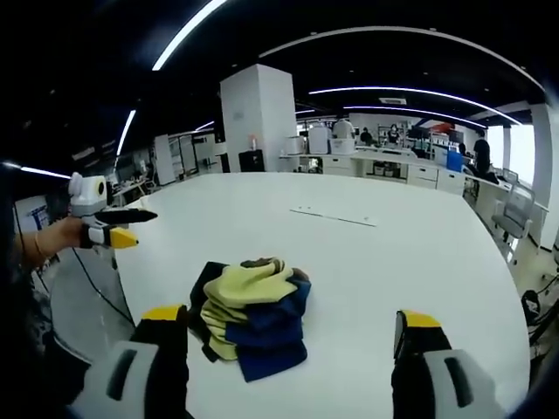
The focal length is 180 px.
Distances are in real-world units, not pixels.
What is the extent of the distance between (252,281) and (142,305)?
0.27 m

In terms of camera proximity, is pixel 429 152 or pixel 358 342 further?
pixel 429 152

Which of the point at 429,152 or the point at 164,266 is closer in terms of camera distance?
the point at 164,266

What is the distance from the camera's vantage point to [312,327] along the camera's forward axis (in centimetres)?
23.2

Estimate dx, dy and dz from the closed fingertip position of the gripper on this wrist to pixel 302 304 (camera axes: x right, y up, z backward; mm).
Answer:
(9, -56, -114)

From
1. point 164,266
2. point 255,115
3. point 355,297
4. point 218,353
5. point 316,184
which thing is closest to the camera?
point 218,353

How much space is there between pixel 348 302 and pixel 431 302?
0.15 meters

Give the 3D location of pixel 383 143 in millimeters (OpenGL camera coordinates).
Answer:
(2891, 2480, -4709)

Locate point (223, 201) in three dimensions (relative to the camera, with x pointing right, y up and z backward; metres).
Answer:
(-0.308, 0.111, -0.830)

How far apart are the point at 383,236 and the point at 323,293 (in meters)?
0.24

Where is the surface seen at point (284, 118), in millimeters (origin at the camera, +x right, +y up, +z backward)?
(-71, 1889, -2881)

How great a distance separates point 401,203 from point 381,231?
26.4cm

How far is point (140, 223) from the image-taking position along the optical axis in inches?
27.69

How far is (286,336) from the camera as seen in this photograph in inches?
7.86

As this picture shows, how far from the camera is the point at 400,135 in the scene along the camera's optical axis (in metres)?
4.59

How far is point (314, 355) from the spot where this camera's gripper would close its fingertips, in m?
0.13

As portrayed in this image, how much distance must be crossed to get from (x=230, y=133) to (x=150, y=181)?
3501 mm

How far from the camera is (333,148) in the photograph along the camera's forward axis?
229.8 centimetres

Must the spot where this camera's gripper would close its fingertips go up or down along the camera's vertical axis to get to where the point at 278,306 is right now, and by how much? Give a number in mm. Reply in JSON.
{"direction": "down", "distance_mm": 50}

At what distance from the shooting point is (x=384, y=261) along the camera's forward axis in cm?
34.3

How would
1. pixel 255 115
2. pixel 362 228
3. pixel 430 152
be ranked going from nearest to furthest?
pixel 362 228, pixel 255 115, pixel 430 152

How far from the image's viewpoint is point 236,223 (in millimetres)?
579

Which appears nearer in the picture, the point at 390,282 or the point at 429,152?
the point at 390,282

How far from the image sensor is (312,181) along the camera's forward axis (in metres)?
1.00

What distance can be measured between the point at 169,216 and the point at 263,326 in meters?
0.77

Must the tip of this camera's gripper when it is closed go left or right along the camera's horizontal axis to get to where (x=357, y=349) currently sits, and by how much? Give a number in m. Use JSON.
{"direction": "right", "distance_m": 0.079}

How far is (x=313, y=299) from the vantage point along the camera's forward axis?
11.05 inches
